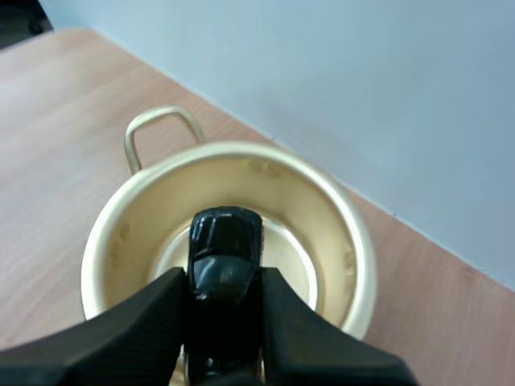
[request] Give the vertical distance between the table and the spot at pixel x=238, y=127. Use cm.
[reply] 0.0 cm
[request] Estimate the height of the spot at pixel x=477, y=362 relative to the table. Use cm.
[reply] 0.0 cm
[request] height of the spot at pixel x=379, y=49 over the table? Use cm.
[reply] 13.2 cm
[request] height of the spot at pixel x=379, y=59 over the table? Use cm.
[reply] 12.6 cm
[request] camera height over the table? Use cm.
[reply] 23.5 cm
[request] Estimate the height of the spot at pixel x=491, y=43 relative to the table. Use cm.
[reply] 15.7 cm
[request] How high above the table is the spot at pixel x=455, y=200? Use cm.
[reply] 5.3 cm
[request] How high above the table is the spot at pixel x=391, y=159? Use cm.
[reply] 5.7 cm
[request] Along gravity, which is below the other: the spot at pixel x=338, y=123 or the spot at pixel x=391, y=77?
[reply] the spot at pixel x=338, y=123
